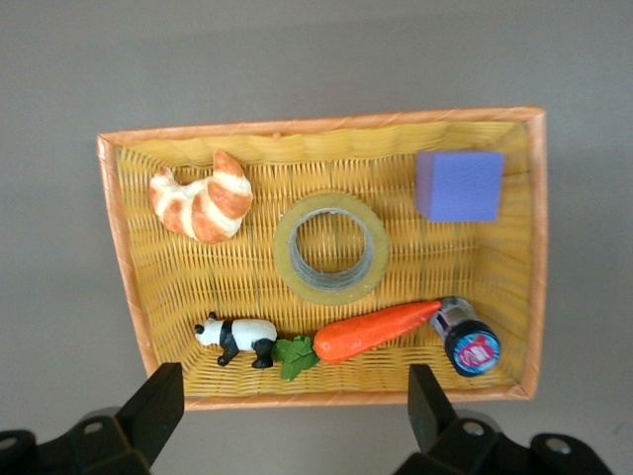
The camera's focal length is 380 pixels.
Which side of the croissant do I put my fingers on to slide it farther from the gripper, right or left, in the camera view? Right.
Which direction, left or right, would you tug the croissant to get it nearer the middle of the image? Right.
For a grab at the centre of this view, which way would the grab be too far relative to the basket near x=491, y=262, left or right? Left.
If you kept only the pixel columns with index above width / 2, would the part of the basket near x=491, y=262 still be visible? Yes.
